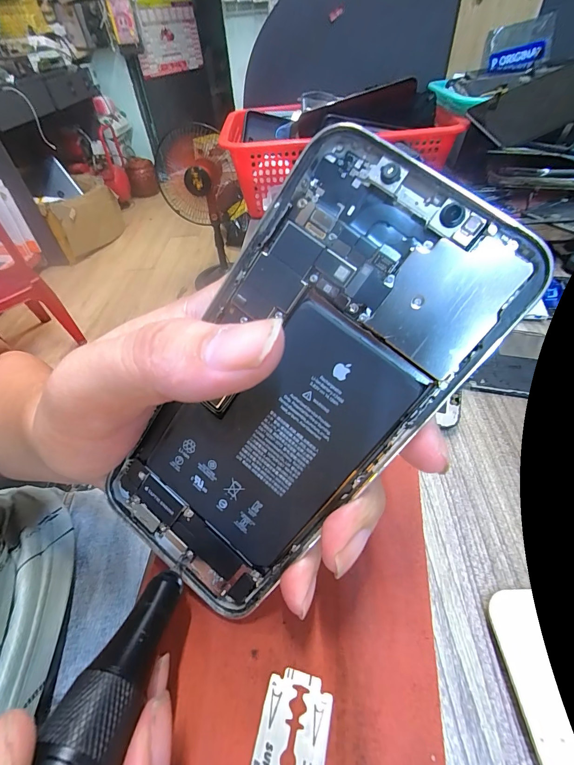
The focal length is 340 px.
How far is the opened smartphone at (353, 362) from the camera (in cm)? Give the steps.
Edges: (460, 184), (150, 546)
Physical span parallel to the image plane ≈ 16.2 cm
Apparent span = √((460 − 150)² + (546 − 184)²) = 477 px
Distance = focal length × physical span ÷ apparent span = 340 × 16.2 ÷ 477 = 11.5 cm
